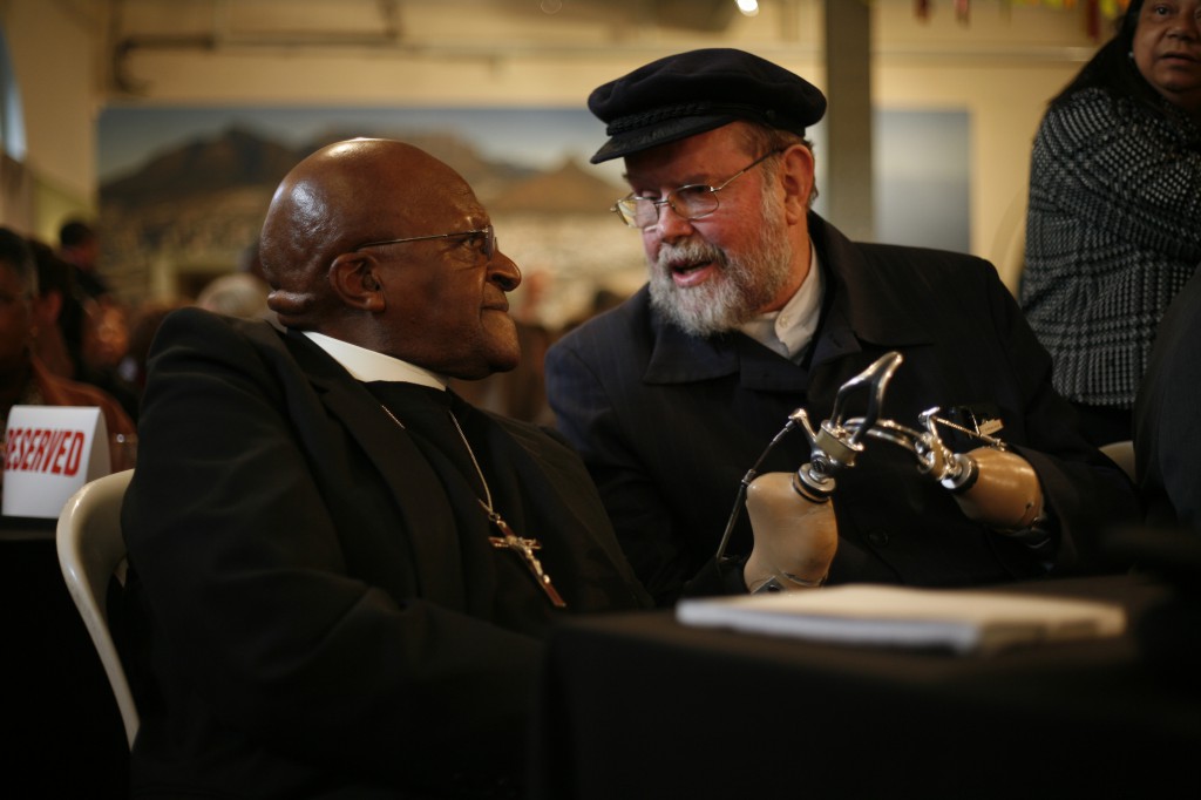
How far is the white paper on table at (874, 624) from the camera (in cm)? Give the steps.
Edges: (676, 607), (1126, 630)
True size ≈ 33.3 cm
Size in pixels = √((1126 − 676)² + (630 − 607)²) = 451 px
Focal length ≈ 1320 px
Depth = focal length × true size ÷ size in pixels = 1320 × 33.3 ÷ 451 = 97.5 cm
